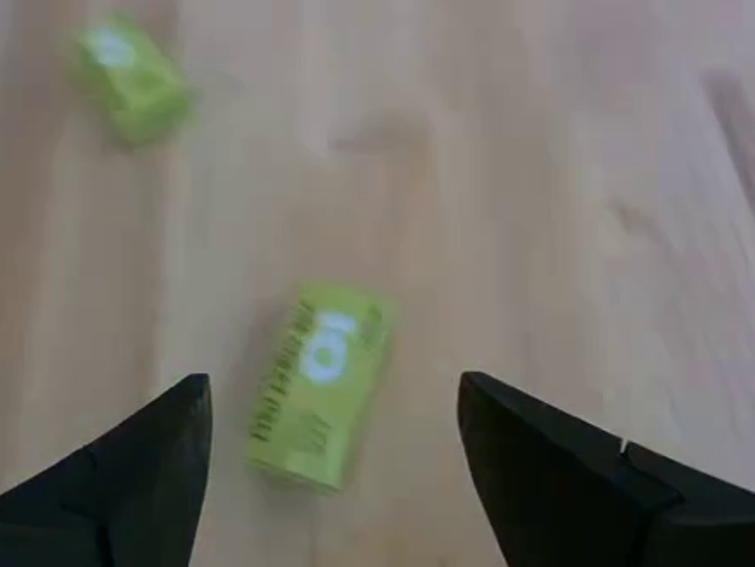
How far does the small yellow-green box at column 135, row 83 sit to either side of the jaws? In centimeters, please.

The lateral offset of the small yellow-green box at column 135, row 83 from the gripper fingertips is 6.6 centimeters to the left.

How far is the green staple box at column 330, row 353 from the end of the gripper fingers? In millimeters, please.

The green staple box at column 330, row 353 is located 41 millimeters from the end effector's fingertips.

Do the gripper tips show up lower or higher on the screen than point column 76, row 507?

The gripper tips are higher in the image.

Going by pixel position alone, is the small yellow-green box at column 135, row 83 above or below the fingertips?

In the picture, the small yellow-green box at column 135, row 83 is above the fingertips.

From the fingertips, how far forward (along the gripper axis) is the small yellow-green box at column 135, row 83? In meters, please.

Moving straight along its axis, the tool tip reaches the level of the small yellow-green box at column 135, row 83 after 0.115 meters.

